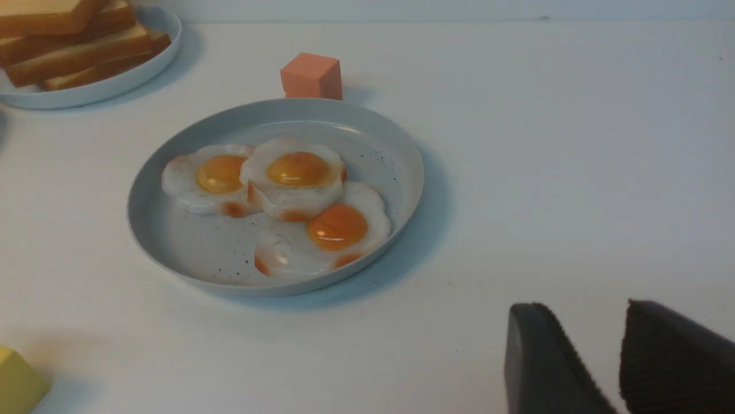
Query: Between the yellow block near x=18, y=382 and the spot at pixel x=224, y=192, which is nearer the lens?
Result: the yellow block near x=18, y=382
